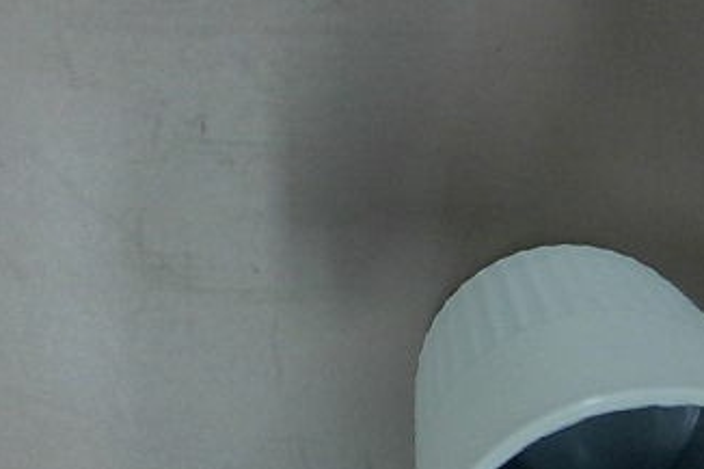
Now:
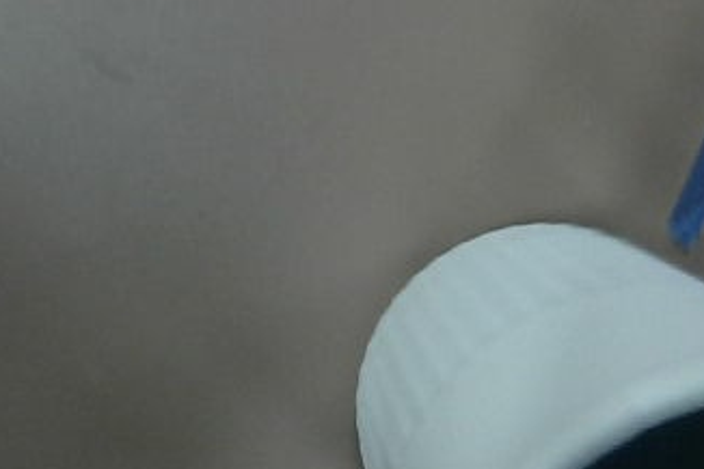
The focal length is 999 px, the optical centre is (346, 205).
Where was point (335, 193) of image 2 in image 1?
out of view
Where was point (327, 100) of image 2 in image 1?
out of view
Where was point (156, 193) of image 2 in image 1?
out of view
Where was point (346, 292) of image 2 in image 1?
out of view
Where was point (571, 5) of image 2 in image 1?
out of view
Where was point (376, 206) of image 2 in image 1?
out of view
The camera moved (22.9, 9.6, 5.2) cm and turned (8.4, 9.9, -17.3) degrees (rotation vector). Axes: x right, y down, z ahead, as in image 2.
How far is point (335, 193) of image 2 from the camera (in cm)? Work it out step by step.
In image 1: out of view, so can't triangulate
Depth by eye: about 22.2 cm
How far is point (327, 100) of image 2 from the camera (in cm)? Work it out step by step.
In image 1: out of view, so can't triangulate
Depth by eye: about 22.0 cm
